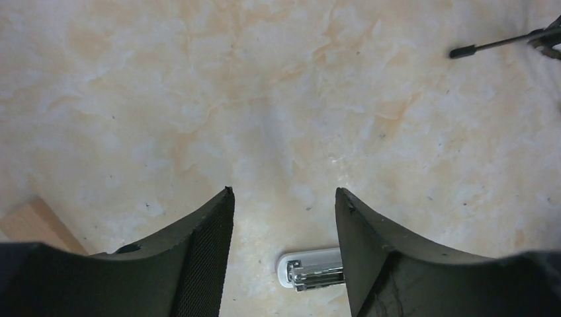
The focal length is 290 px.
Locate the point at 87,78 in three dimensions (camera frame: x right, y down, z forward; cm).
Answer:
(-15.5, -6.3, 22.2)

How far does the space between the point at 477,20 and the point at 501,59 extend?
4.9cm

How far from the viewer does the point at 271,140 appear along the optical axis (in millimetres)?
254

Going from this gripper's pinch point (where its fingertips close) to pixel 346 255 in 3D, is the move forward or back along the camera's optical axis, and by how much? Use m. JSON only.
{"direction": "back", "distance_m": 0.027}

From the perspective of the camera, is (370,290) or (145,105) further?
(145,105)

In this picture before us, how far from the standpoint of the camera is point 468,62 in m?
0.296

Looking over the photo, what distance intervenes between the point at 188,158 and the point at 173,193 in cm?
3.2

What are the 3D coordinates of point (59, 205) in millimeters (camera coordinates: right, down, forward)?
(-176, 37, 220)

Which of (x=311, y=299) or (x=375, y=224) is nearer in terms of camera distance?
(x=375, y=224)

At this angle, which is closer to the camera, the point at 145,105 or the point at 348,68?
the point at 145,105

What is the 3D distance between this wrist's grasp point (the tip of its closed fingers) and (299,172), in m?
0.112

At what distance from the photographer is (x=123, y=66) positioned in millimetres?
227

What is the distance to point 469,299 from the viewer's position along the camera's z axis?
48 mm

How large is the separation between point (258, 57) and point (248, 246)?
16.6 centimetres

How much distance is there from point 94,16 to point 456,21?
336 mm

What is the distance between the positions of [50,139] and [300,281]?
23.6 centimetres

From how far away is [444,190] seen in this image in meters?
0.294

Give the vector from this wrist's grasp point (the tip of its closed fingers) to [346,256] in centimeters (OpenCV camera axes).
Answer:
(2.6, 2.3, -2.7)

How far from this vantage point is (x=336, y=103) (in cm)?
26.6

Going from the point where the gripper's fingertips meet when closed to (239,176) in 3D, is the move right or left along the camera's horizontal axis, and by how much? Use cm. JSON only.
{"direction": "left", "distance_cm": 3.9}

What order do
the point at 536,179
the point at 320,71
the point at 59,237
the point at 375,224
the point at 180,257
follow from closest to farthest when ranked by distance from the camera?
the point at 180,257 < the point at 375,224 < the point at 59,237 < the point at 320,71 < the point at 536,179

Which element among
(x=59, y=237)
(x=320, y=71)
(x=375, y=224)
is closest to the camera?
(x=375, y=224)

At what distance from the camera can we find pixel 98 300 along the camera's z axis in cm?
4.4

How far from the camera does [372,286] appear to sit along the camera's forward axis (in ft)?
0.286

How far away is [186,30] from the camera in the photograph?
0.777ft

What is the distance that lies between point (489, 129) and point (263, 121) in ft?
0.802

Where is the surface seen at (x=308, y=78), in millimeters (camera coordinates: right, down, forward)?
(21, -73, 260)
